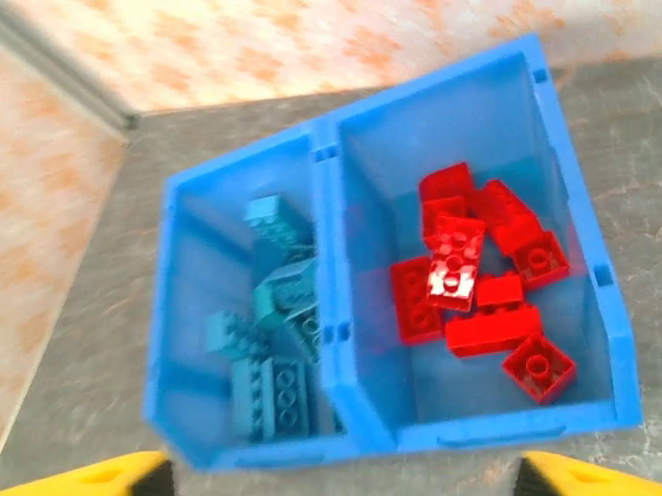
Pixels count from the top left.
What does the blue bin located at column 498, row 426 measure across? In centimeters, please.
30.4 centimeters.

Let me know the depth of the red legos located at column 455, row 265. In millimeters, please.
344 millimeters.

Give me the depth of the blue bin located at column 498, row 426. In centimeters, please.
28.7 centimeters.

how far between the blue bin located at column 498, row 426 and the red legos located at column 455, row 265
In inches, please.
4.5 inches.

